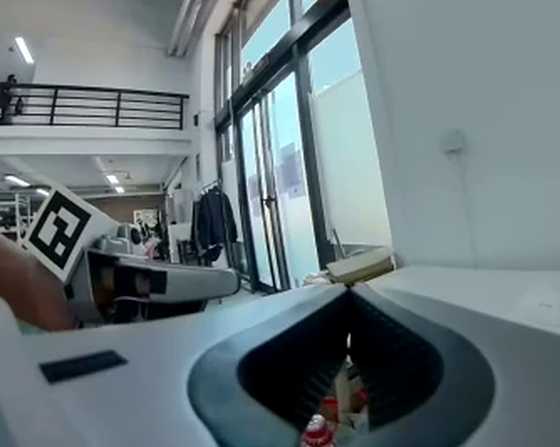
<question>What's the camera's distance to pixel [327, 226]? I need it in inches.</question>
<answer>78.2 in</answer>
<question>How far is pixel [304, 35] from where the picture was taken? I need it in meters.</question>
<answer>1.773 m</answer>
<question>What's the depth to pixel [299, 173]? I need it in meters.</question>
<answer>2.212 m</answer>
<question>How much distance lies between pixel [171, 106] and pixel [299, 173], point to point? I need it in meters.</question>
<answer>4.114 m</answer>
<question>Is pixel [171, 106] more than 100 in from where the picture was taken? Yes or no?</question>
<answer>yes</answer>
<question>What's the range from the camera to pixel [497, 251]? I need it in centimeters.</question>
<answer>68.1 cm</answer>
